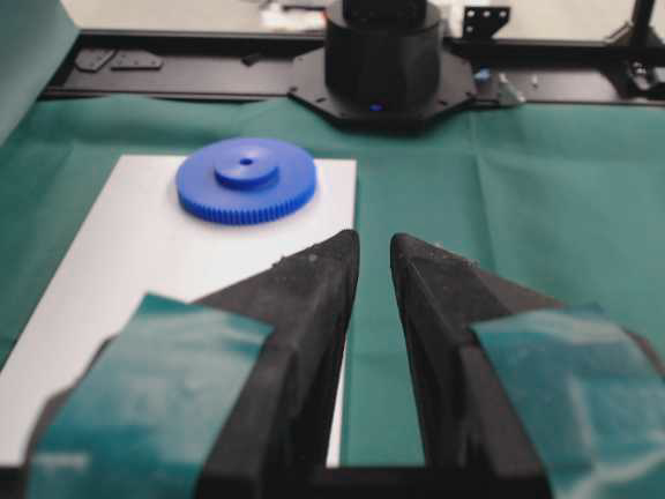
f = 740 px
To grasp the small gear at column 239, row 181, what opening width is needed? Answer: 0.108 m
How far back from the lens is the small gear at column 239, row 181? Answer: 0.562 m
